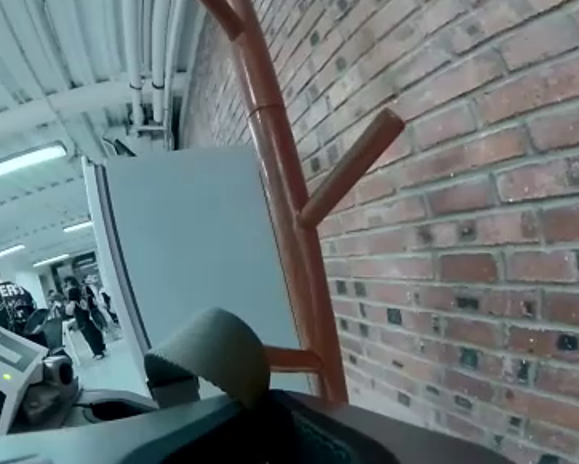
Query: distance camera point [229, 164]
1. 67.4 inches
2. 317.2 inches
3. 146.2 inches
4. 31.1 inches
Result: 4
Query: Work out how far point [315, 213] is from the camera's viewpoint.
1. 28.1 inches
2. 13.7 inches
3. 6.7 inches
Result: 3
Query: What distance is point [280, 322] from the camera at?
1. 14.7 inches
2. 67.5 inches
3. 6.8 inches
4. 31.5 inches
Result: 4
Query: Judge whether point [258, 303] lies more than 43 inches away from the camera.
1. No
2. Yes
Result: 1
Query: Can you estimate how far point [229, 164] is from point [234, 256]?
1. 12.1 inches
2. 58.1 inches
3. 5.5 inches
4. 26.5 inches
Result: 1
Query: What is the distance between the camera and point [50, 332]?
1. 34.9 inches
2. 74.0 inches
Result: 2
